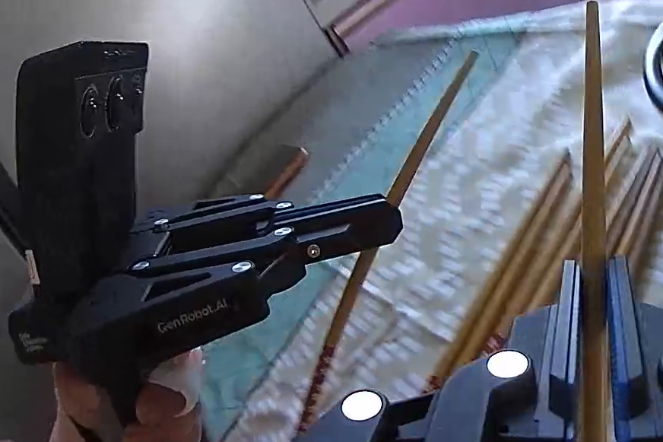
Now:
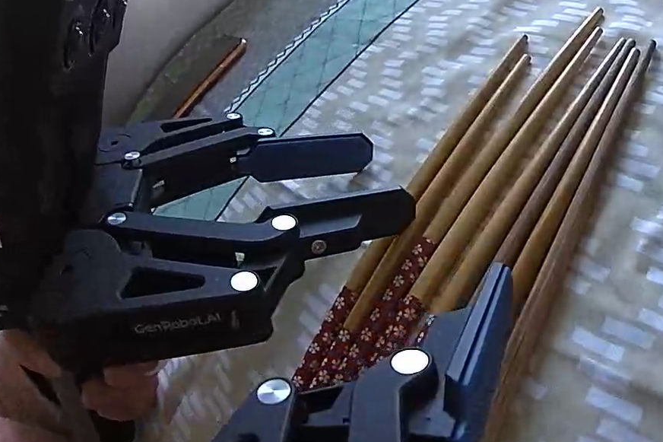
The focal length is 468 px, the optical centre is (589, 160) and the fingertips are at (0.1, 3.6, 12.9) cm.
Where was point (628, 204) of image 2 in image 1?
[661, 296]
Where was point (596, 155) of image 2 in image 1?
[632, 256]
